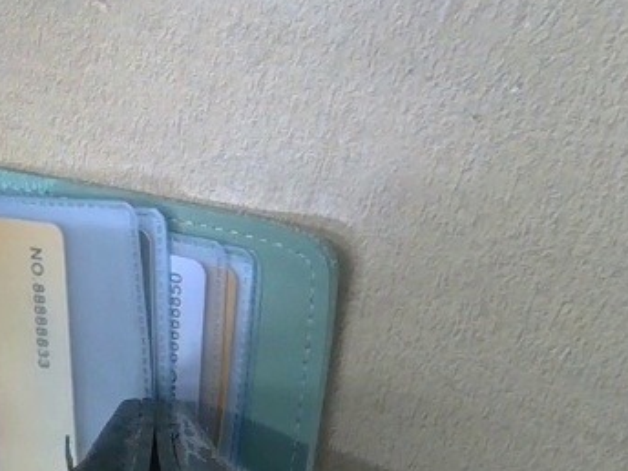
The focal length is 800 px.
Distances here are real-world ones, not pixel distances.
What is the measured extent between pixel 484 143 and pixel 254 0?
42 mm

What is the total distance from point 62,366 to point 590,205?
0.320ft

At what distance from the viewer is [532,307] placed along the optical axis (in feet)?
0.420

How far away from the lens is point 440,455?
14.0 centimetres

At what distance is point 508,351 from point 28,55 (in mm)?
100

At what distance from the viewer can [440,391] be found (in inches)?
5.37

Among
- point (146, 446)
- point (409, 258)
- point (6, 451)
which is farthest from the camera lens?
point (6, 451)

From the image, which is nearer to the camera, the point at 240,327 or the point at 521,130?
the point at 521,130

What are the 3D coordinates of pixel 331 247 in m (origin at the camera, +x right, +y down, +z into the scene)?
(0.002, 0.002, 0.136)

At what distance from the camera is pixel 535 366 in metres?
0.130

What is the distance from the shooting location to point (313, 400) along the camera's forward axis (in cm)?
14.3

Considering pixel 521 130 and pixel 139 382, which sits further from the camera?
pixel 139 382

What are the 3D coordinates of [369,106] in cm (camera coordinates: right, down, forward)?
(0.8, -2.0, 12.8)

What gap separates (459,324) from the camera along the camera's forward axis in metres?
0.132

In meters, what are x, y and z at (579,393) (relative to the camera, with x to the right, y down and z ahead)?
(0.040, 0.025, 0.129)

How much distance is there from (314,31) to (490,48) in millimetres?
26

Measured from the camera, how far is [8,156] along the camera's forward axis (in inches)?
6.00

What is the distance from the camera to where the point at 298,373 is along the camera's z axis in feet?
0.467

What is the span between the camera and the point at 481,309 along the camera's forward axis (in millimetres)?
131

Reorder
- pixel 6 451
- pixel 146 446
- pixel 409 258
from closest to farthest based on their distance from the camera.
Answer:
1. pixel 146 446
2. pixel 409 258
3. pixel 6 451

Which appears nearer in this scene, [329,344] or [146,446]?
[146,446]

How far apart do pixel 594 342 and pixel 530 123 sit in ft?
0.112
